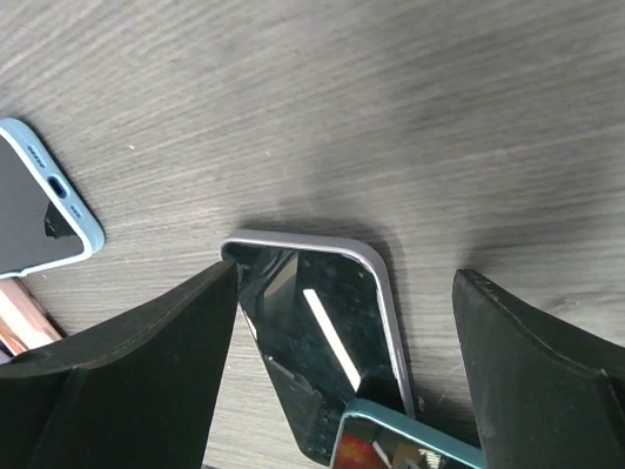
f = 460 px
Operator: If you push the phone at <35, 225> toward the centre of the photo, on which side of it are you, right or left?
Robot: Left.
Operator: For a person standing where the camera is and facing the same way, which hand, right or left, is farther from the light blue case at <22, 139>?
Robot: Right.
